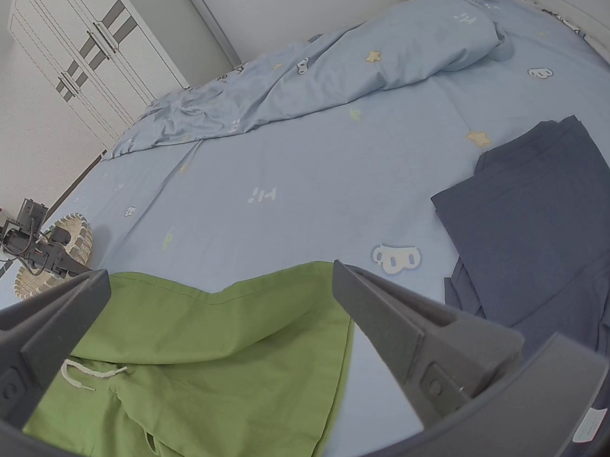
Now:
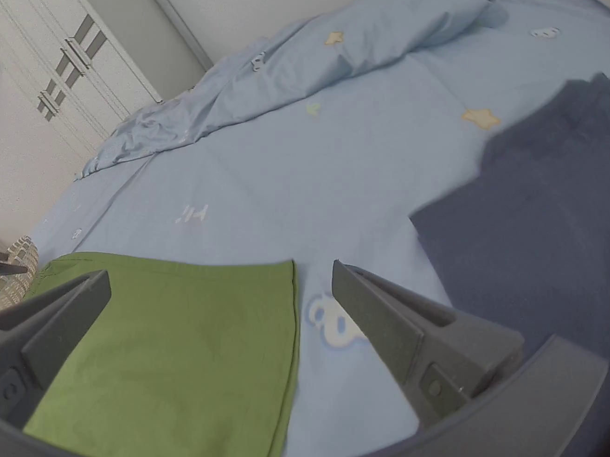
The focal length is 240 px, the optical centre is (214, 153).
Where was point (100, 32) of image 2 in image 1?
[131, 18]
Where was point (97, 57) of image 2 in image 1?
[125, 42]
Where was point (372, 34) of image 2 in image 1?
[404, 57]
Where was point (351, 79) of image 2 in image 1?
[384, 92]
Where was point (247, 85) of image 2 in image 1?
[295, 87]
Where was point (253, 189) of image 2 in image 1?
[316, 176]
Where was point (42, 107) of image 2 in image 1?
[61, 88]
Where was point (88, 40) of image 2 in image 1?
[117, 25]
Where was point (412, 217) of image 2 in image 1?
[431, 198]
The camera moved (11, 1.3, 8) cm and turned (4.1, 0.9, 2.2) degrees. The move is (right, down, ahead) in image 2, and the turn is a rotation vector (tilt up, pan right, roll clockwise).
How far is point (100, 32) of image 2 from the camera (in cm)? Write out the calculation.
Same point in image 1: (131, 18)
Lens distortion: too large to triangulate
Depth by eye ≈ 115.5 cm
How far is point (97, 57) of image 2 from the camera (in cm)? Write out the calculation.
Same point in image 1: (125, 42)
Lens distortion: too large to triangulate
Depth by eye ≈ 128.2 cm
